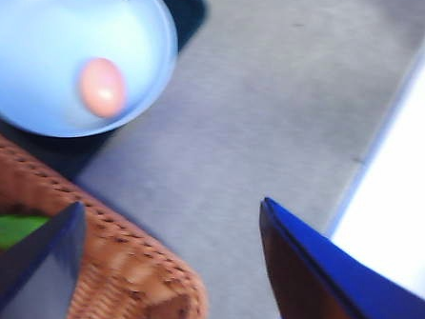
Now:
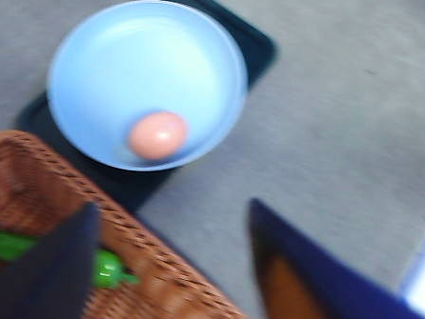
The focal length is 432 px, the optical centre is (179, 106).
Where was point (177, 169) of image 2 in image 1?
[115, 131]
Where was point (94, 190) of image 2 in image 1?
[26, 159]
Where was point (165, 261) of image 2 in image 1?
[105, 220]
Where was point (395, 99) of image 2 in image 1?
[321, 49]
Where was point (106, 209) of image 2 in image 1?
[40, 175]
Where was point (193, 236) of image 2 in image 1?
[135, 195]
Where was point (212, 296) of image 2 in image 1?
[151, 247]
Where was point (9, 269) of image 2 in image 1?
on the gripper
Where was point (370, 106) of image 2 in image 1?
[298, 57]
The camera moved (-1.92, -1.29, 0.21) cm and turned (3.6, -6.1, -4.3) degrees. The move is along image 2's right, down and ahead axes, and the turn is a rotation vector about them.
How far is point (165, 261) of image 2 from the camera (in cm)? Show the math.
In image 1: (105, 220)
Lens distortion: small
Without the rotation = (105, 220) rotated by (-3.6, 6.1, 4.3) degrees = (141, 244)
Parallax in x = 141 - 165 = -24 px
Pixels from centre = 141 - 179 = -38 px
Depth = (focal length * move right - pixels from centre * move ahead) / parallax = (432 * (-1.92) - (-38) * 0.21) / (-24) = (-829.44 - (-7.98)) / (-24) = -821.46 / (-24) = 34.2 cm
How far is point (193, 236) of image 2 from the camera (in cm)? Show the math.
In image 1: (135, 195)
Lens distortion: small
Without the rotation = (135, 195) rotated by (-3.6, 6.1, 4.3) degrees = (173, 221)
Parallax in x = 173 - 193 = -20 px
Pixels from centre = 173 - 179 = -6 px
Depth = (focal length * move right - pixels from centre * move ahead) / parallax = (432 * (-1.92) - (-6) * 0.21) / (-20) = (-829.44 - (-1.26)) / (-20) = -828.18 / (-20) = 41.4 cm
